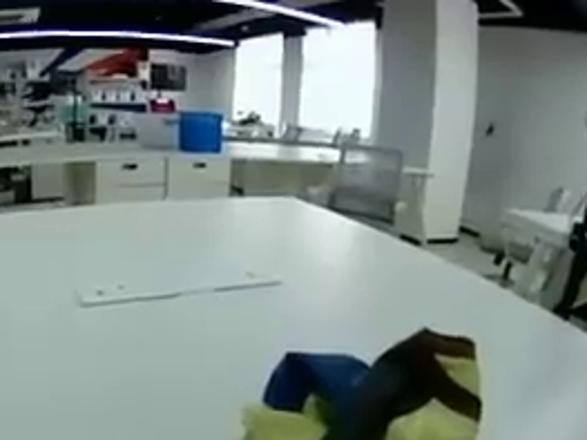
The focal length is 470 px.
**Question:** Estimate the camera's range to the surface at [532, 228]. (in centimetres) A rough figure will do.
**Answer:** 233 cm

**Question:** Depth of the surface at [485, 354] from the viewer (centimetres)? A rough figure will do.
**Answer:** 57 cm

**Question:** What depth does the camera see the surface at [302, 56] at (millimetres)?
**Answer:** 6701 mm

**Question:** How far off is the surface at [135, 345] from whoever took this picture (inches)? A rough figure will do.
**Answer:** 18 in

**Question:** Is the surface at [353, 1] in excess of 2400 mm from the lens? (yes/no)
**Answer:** Yes

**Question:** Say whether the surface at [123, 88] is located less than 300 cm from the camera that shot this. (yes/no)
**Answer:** No

